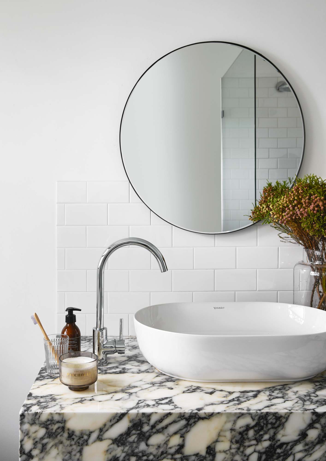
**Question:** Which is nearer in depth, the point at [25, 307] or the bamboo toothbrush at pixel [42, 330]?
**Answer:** The bamboo toothbrush at pixel [42, 330] is the nearer one.

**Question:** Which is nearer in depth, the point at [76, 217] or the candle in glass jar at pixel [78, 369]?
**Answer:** The candle in glass jar at pixel [78, 369] is the nearer one.

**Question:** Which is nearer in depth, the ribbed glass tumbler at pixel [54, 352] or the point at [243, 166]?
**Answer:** The ribbed glass tumbler at pixel [54, 352] is the nearer one.

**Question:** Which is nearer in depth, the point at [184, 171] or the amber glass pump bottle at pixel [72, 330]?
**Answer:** The amber glass pump bottle at pixel [72, 330] is the nearer one.

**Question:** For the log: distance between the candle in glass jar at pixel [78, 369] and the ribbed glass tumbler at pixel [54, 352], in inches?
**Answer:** My estimate is 6.2 in.

